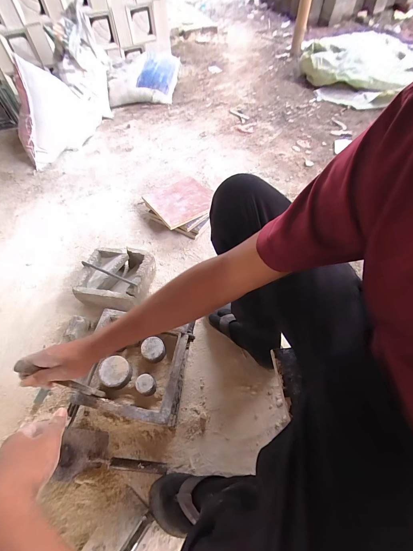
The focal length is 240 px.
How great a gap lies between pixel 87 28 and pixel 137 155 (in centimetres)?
66.9

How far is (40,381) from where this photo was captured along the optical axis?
1.170 feet

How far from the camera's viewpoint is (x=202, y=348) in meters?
0.726

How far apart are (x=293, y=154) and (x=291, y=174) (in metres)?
0.193

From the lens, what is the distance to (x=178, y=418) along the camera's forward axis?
60.6 centimetres

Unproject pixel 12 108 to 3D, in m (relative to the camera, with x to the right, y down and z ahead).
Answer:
(-1.103, -0.933, 1.368)

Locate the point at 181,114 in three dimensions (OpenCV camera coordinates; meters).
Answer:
(-0.177, -1.030, 1.664)

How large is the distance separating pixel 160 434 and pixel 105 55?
1.988 meters

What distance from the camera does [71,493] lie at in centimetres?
49.7

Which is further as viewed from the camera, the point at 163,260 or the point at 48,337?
the point at 163,260

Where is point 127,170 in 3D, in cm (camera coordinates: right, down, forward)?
(-41.0, -52.0, 124.4)

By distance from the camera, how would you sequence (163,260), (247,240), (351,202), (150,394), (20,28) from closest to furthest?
1. (351,202)
2. (247,240)
3. (150,394)
4. (163,260)
5. (20,28)

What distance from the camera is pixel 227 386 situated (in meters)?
0.670

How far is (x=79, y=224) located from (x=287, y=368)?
37.02 inches

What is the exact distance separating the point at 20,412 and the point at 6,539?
62.9cm

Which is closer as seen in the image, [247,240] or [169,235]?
[247,240]

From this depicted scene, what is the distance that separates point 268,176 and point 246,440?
43.82 inches

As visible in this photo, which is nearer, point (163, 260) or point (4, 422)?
point (4, 422)

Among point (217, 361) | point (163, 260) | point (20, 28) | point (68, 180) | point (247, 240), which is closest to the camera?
point (247, 240)

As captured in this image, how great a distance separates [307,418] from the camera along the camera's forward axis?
12.97 inches

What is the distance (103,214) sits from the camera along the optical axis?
104.1 centimetres

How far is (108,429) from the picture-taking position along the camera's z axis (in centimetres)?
57.5

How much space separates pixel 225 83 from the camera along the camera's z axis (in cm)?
198.9
